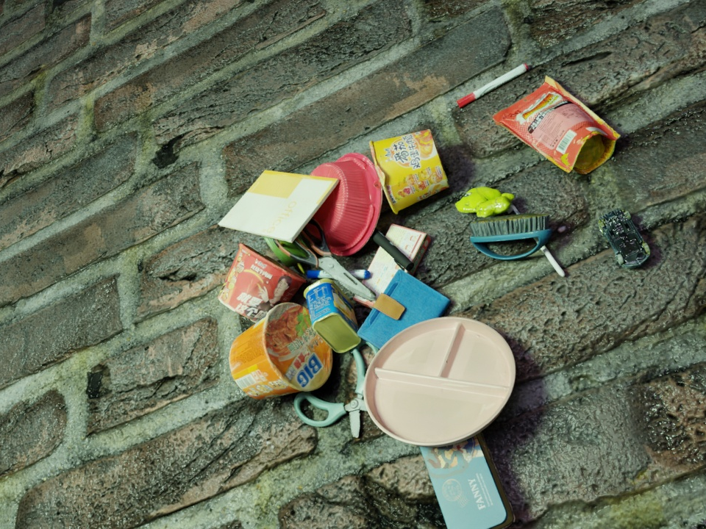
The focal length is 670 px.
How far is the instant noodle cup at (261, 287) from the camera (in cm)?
121.8
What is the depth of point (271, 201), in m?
1.192
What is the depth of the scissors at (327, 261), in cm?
115.9
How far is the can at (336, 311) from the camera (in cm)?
112.9
